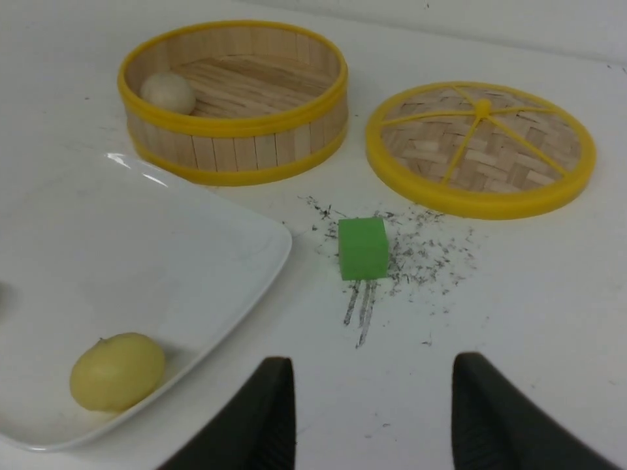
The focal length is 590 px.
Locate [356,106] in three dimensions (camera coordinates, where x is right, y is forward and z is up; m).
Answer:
(0.048, 0.657, 0.142)

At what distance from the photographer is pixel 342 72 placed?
57.6 centimetres

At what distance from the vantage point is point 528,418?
87mm

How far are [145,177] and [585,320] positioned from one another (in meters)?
0.384

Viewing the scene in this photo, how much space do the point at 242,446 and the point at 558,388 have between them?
1.142ft

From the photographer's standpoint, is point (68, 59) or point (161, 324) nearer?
point (161, 324)

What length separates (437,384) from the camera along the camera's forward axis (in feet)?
1.253

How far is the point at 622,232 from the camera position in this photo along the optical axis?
0.492 metres

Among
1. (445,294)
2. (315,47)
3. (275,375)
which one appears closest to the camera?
(275,375)

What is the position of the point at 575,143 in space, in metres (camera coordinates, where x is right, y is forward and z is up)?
(0.249, 0.555, 0.087)

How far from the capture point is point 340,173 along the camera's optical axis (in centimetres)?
56.3

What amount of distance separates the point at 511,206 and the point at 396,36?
0.388m

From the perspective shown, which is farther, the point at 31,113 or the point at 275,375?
the point at 31,113

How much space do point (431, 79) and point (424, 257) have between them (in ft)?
1.021

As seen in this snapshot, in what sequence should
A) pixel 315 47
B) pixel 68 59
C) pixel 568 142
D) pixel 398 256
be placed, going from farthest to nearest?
pixel 68 59 → pixel 315 47 → pixel 568 142 → pixel 398 256

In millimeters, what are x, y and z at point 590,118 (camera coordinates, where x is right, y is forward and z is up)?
(301, 632, 127)

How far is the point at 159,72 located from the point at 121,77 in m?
0.067

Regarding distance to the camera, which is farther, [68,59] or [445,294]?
[68,59]

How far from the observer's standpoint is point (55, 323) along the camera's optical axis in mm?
424

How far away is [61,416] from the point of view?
0.367m

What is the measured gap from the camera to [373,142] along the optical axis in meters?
0.571

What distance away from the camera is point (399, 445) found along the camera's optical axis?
13.77 inches

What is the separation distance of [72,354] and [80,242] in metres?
0.114
